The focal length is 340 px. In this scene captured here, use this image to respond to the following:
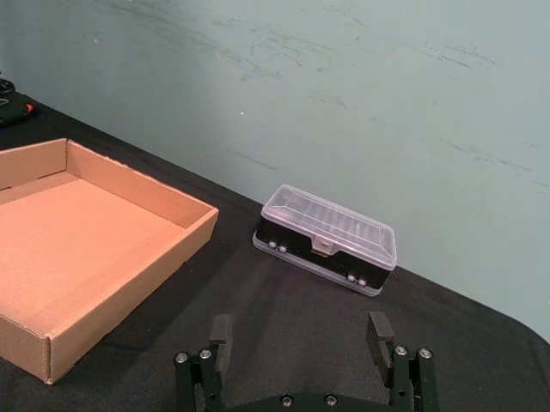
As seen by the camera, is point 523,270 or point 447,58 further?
point 523,270

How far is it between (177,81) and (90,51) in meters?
0.251

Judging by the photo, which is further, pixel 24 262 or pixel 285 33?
pixel 285 33

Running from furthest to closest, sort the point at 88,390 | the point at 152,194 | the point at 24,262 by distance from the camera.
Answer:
1. the point at 152,194
2. the point at 24,262
3. the point at 88,390

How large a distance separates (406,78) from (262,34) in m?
0.286

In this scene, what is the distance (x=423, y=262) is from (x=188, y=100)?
0.625 meters

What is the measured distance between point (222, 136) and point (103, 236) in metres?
0.490

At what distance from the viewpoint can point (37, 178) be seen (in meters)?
0.363

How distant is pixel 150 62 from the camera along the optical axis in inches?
30.10

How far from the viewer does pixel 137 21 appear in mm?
741

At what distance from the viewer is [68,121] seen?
20.23 inches

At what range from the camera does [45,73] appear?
0.885m

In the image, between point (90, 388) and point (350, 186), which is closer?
point (90, 388)

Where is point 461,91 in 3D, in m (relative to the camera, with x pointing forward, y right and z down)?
(0.581, 0.323, -0.200)

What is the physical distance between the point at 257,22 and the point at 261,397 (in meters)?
0.650

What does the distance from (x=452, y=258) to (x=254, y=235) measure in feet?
1.624

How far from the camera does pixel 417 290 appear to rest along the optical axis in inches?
16.34

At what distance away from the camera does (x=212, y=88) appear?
2.412 feet

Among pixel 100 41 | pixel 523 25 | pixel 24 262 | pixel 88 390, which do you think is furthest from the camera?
pixel 100 41

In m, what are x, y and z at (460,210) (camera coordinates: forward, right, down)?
(0.649, 0.358, 0.007)

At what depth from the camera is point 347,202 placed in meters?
0.723

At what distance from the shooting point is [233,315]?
0.289m

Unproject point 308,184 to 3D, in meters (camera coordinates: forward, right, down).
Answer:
(0.740, 0.075, -0.050)
